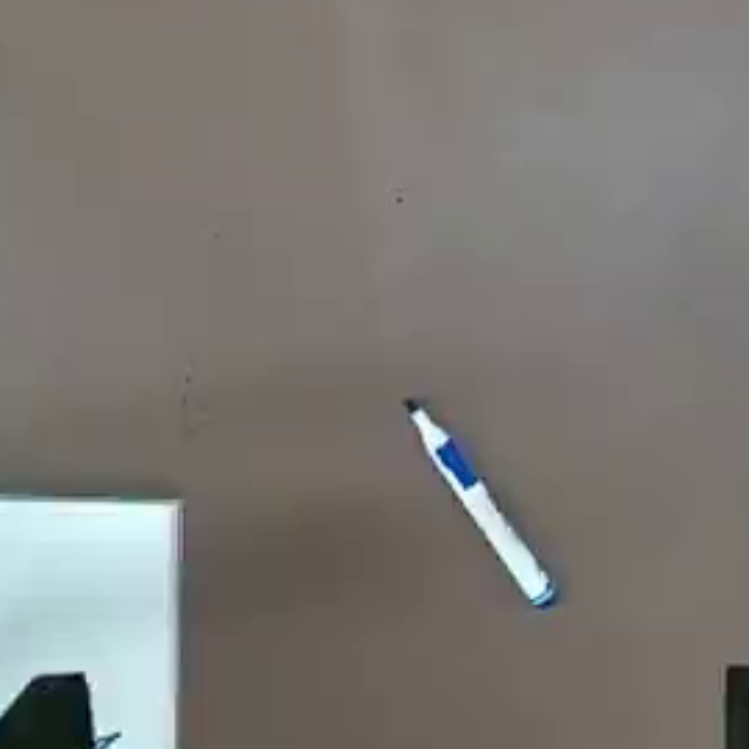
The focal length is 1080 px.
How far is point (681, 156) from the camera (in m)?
0.594
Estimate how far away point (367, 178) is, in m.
0.596
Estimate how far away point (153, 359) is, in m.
0.600
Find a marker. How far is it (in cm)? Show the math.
Position in the image: (439, 445)
Edge pixels: (408, 401), (550, 606)
Size in pixels = √((550 - 408)² + (606 - 401)²) = 249 px
Actual size ≈ 13.8 cm
Depth = focal length · actual size / size in pixels = 1080 · 13.8 / 249 = 59.9 cm
